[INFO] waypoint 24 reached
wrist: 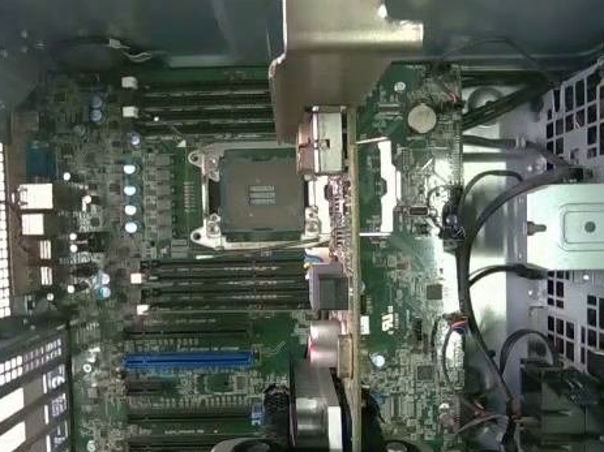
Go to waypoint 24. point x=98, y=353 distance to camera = 364 millimeters
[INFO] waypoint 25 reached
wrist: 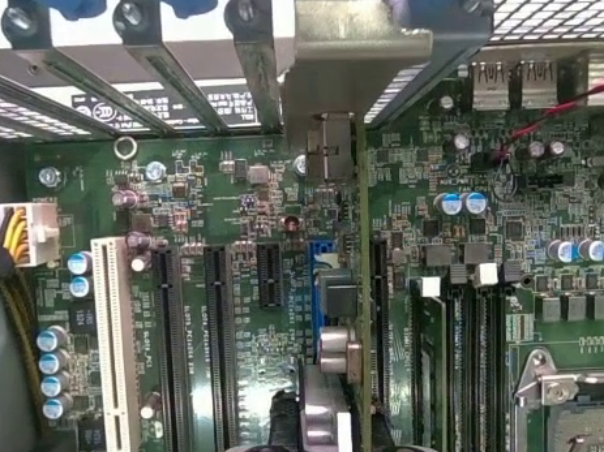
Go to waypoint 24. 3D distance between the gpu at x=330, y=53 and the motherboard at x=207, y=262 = 282 millimeters
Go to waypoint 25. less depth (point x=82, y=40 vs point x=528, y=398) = point x=82, y=40
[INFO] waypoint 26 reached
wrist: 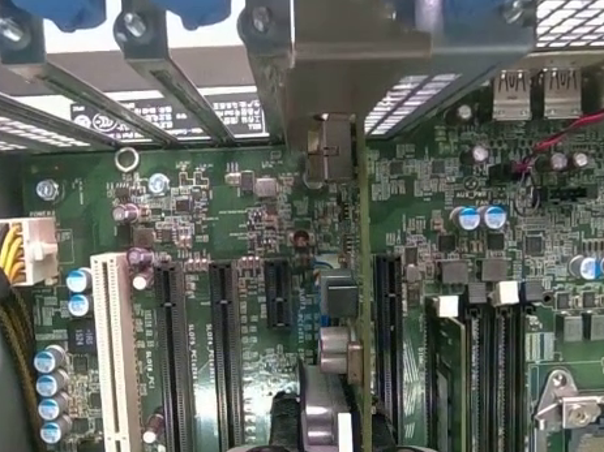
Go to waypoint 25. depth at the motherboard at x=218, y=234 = 203 millimeters
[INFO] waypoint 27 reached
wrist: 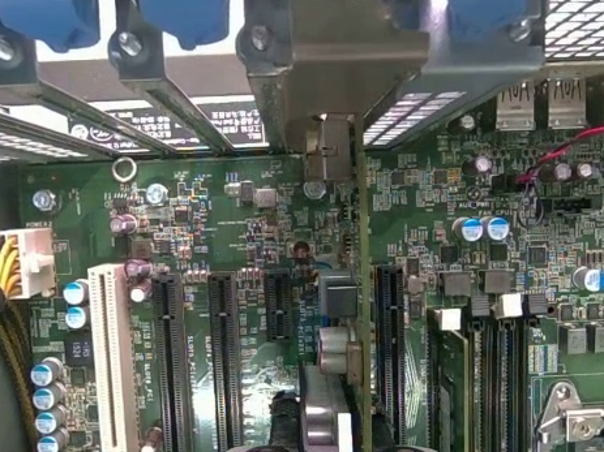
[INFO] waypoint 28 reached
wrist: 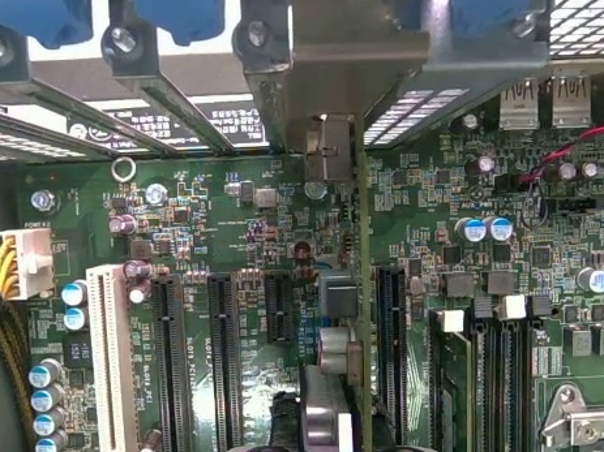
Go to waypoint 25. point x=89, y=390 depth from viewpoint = 203 millimeters
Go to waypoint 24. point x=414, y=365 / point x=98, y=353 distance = 228 millimeters
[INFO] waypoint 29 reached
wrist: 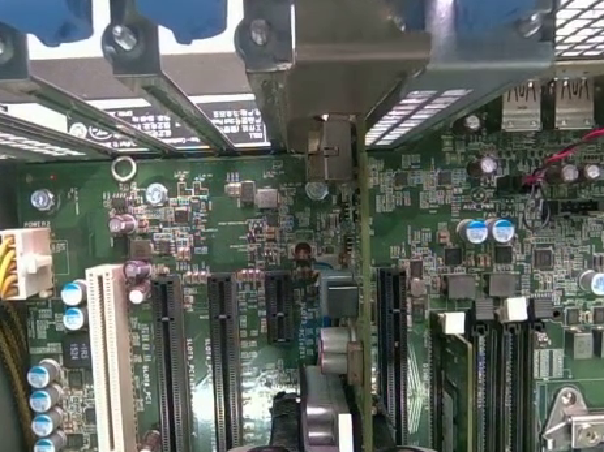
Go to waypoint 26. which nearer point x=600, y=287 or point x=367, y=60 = point x=367, y=60
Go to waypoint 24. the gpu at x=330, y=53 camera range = 98 millimeters
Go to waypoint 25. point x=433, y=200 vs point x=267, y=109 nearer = point x=267, y=109
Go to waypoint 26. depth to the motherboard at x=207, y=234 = 193 millimeters
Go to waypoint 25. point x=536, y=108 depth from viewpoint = 191 millimeters
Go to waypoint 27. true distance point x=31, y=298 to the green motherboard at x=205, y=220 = 72 millimeters
